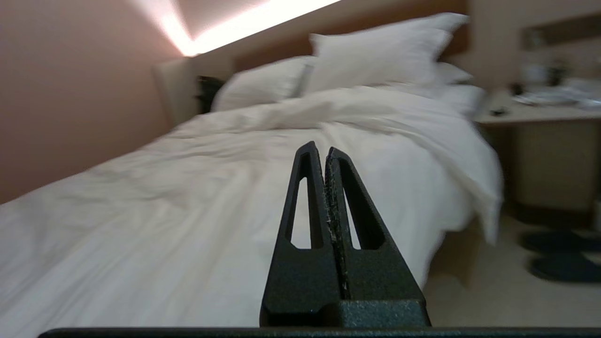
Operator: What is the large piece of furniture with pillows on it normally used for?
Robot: It is a bed, normally used for sleeping or resting.
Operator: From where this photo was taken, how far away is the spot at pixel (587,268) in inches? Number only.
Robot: 41.4
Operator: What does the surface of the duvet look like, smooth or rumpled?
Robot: The duvet looks rumpled, with soft folds and creases.
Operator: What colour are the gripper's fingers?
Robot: The gripper's fingers are black.
